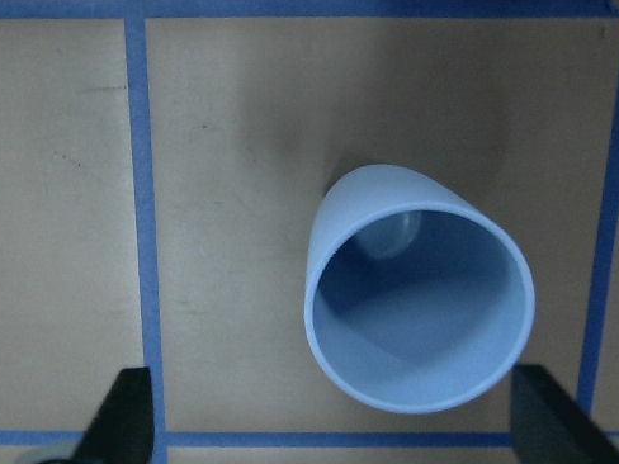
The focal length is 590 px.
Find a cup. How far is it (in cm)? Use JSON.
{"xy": [419, 285], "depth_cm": 27.7}
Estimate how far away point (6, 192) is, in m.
0.298
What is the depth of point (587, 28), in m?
0.277
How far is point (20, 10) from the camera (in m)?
0.276
